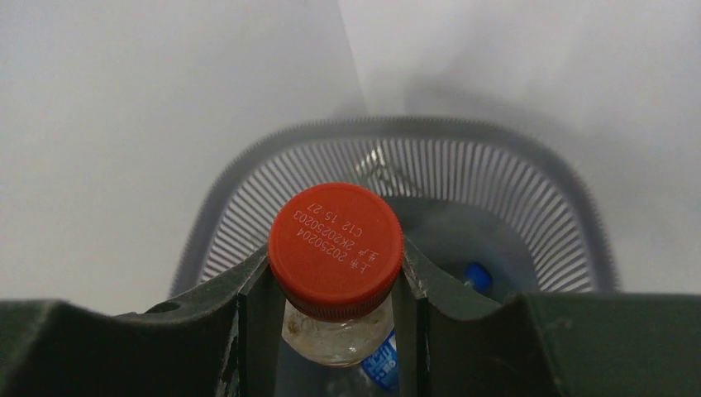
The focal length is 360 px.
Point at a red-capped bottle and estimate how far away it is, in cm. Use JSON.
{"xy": [336, 243], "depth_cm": 10.3}
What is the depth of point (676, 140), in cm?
18.2
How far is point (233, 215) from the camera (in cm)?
26.3
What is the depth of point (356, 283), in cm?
9.7
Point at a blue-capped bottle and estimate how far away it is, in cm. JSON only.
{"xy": [476, 277], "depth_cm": 40.1}
